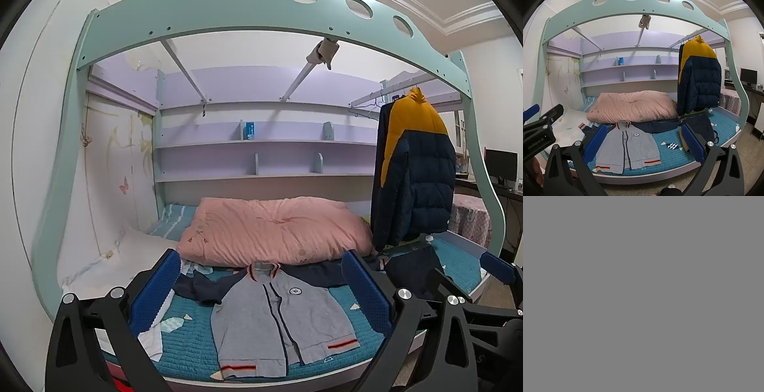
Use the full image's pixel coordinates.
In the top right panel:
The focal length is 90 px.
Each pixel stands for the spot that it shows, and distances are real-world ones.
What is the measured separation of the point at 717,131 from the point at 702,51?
0.753m

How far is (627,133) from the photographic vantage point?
763 mm

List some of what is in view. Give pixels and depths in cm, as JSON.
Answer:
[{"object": "white pillow", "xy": [568, 128], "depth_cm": 61.0}]

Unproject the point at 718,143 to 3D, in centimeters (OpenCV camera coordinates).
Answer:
(53.6, 32.4, 45.2)

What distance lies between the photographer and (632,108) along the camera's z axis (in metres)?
0.909

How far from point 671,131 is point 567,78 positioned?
1.320 meters

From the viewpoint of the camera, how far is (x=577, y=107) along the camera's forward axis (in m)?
1.116

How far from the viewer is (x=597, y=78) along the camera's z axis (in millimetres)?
1313

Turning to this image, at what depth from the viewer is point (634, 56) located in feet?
4.313

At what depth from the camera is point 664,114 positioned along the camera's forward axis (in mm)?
891

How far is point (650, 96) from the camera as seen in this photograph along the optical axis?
1.014 metres

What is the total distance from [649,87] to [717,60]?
1.039 meters

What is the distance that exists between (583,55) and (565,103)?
85.2 cm

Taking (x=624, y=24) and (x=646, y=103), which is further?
(x=624, y=24)

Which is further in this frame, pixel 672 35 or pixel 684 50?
pixel 672 35

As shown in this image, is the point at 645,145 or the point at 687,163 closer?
the point at 687,163

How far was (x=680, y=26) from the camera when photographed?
48.32 inches

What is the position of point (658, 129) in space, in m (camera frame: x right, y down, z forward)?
(0.132, 0.268, 0.796)
